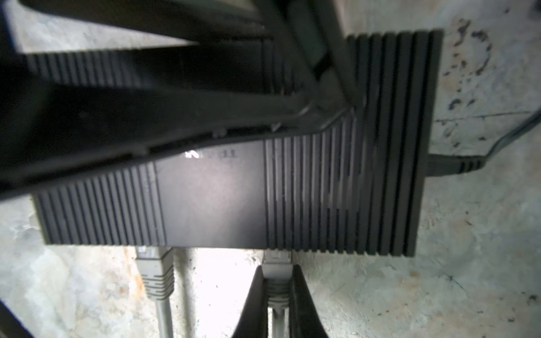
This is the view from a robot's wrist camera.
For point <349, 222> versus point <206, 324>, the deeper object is point <206, 324>.
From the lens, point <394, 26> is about 75 millimeters away.
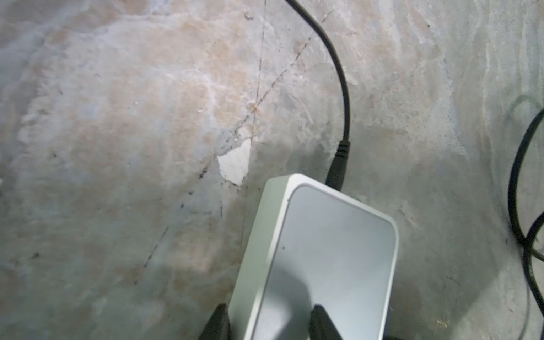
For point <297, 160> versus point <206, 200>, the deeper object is point <297, 160>.
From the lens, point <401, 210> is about 156 millimeters away.
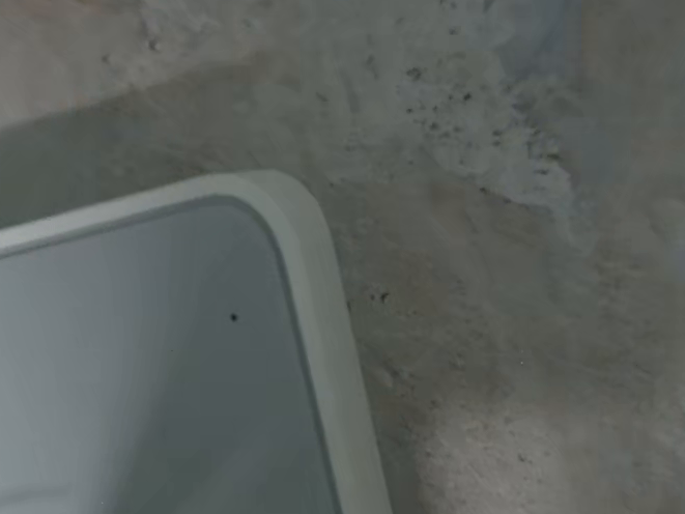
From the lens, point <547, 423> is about 108 millimeters away.
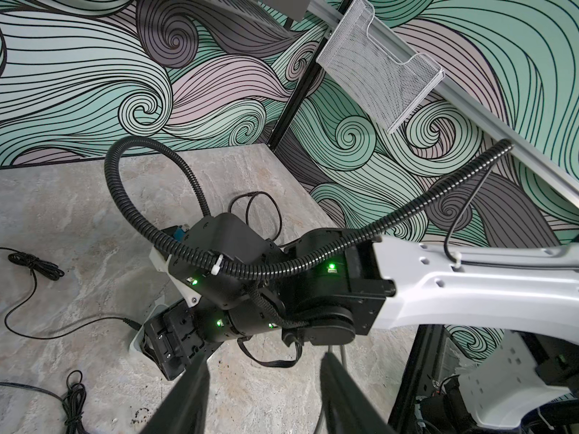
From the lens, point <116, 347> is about 302 millimeters away.
